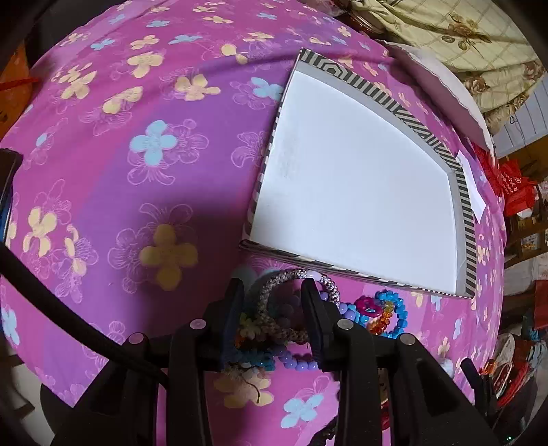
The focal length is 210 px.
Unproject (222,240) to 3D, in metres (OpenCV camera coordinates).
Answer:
(-0.035, 0.007, 0.139)

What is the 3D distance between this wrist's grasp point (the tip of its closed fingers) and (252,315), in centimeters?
2.7

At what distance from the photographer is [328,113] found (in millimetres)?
199

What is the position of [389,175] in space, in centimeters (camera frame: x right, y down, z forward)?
(13.2, -6.2, 21.0)

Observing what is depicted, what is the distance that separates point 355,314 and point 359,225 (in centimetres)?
7.8

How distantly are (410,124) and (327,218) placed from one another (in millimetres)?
207

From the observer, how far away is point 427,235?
21.7 centimetres

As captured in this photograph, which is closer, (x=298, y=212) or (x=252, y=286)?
(x=252, y=286)

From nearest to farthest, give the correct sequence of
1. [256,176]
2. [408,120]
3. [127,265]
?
[127,265], [256,176], [408,120]

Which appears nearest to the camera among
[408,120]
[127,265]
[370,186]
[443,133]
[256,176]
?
[127,265]

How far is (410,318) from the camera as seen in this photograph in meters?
0.183

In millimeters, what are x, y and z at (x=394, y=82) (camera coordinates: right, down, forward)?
(257, -316, 312)

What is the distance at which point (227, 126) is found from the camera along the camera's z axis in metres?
0.158

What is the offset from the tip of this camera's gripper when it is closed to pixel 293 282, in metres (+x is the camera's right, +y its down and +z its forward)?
(0.014, 0.003, 0.018)

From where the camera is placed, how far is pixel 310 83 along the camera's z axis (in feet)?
0.666

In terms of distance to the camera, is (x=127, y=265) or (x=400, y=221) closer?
(x=127, y=265)

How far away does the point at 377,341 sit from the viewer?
0.235 feet

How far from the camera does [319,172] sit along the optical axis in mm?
174

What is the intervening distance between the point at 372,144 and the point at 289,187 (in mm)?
132

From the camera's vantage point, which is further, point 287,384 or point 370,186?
point 370,186

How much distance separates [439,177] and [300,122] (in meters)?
0.264

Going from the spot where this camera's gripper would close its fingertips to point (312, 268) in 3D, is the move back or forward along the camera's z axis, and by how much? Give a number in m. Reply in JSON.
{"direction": "forward", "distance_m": 0.021}

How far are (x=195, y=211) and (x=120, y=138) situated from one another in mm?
94

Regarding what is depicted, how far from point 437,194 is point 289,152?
251mm

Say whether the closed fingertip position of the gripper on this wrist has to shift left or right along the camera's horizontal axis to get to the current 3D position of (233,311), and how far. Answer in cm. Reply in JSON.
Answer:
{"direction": "left", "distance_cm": 1.9}

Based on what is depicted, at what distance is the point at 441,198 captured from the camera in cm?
25.2

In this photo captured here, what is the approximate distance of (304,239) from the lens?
156mm
